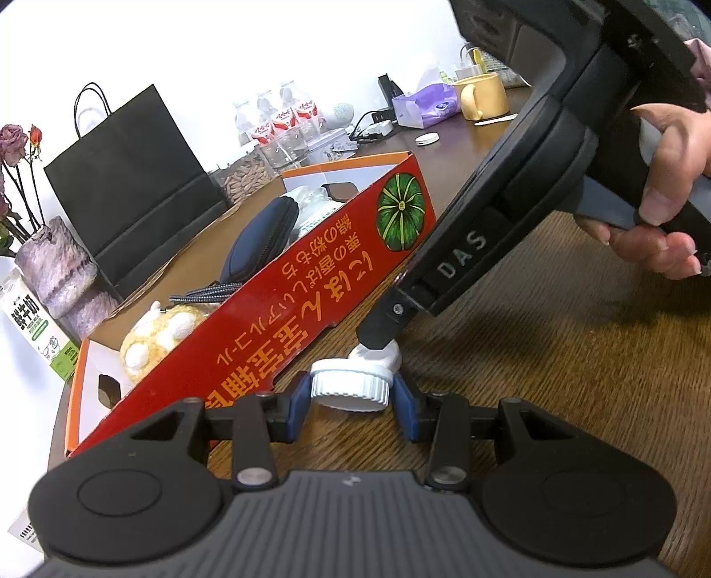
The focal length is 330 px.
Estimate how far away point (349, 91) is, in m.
0.749
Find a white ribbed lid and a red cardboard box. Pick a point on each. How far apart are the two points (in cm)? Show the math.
White ribbed lid: at (341, 384), depth ≈ 14.1 cm
Red cardboard box: at (309, 287), depth ≈ 20.9 cm
Offset across the image ≈ 4.9 cm
Depth offset = 20.9 − 14.1 = 6.8 cm
Total distance = √(offset across the image² + depth offset²) = √(4.9² + 6.8²) = 8.4 cm
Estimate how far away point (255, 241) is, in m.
0.243
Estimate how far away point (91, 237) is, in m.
0.432
